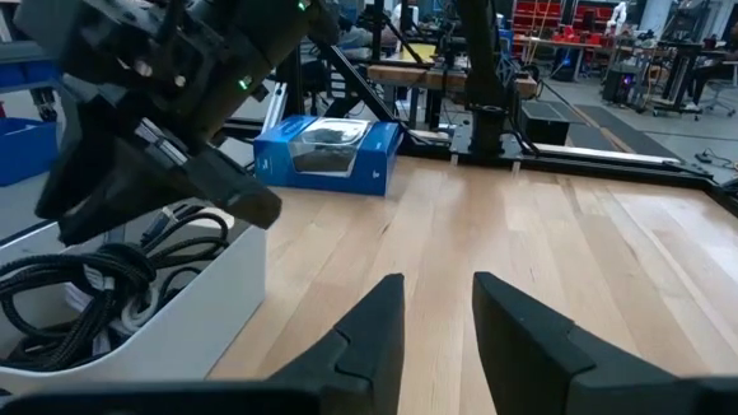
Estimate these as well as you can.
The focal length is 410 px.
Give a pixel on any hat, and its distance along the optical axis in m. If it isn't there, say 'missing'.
missing
